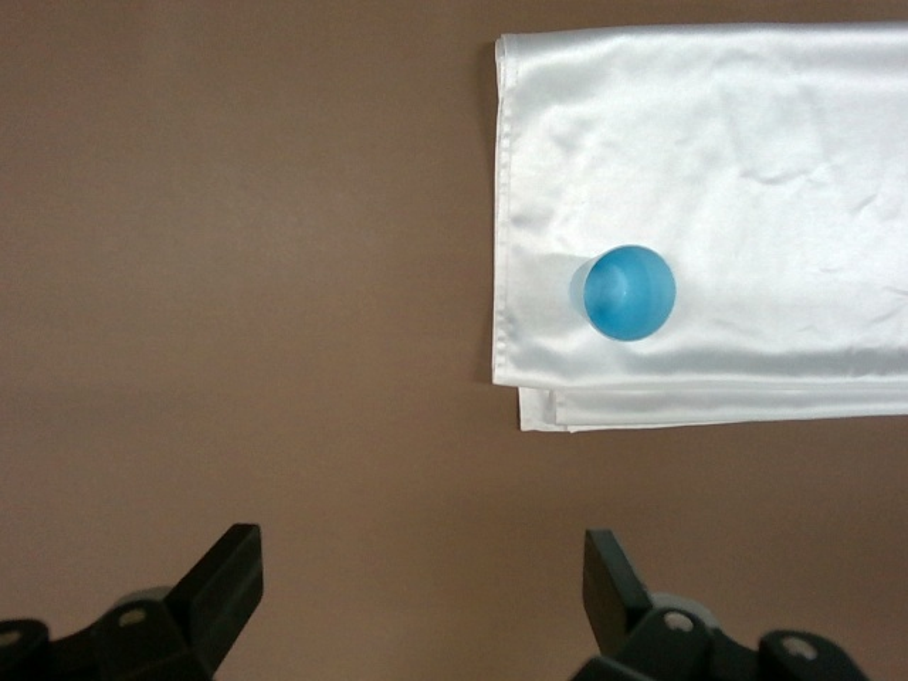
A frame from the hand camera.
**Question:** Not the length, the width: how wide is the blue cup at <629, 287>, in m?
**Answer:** 0.070 m

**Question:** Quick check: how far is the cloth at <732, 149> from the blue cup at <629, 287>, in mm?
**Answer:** 184 mm

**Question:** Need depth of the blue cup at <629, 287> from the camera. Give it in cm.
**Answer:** 43.6 cm

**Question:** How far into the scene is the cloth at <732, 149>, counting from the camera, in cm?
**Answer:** 49.5 cm

